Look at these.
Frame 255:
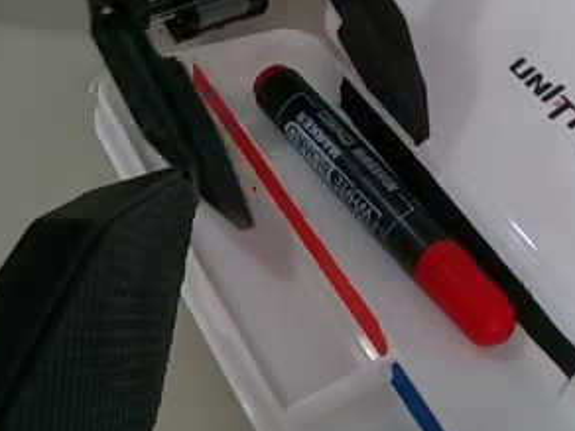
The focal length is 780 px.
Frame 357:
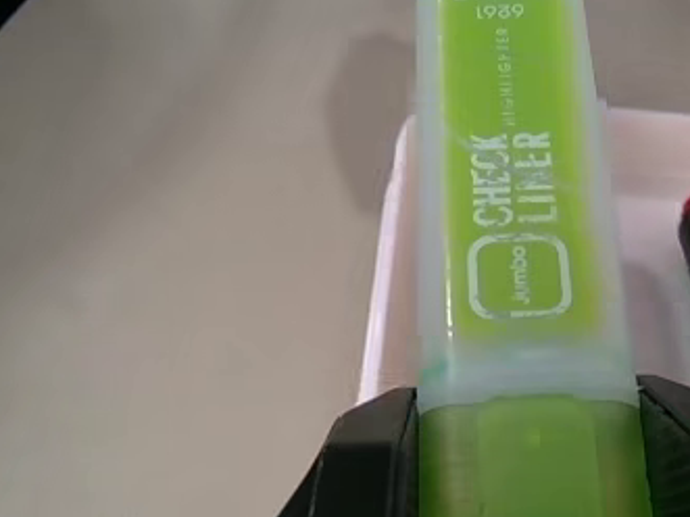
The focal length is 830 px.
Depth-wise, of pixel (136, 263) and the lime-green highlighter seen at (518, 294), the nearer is the lime-green highlighter seen at (518, 294).
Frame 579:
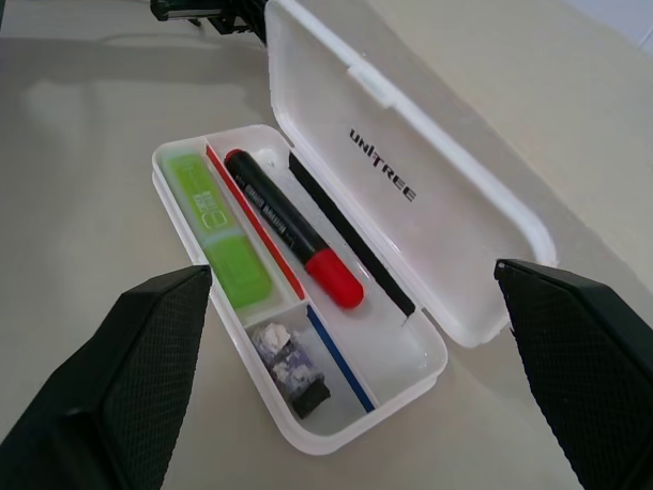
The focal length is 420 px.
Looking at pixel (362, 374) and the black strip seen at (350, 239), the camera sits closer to pixel (362, 374).
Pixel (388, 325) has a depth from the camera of 230 mm.
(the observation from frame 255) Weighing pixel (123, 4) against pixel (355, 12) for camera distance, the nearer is pixel (123, 4).
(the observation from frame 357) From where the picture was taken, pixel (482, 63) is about 113 mm away.
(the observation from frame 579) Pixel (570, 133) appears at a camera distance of 405 mm.
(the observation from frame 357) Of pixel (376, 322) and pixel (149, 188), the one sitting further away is pixel (149, 188).
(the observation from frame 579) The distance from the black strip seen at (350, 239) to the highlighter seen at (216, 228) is 82 mm.
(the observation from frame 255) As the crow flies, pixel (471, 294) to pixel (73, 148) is 142 mm.
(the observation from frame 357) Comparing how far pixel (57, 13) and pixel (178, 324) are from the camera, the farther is pixel (57, 13).
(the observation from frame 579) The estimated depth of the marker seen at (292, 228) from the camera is 253 mm.
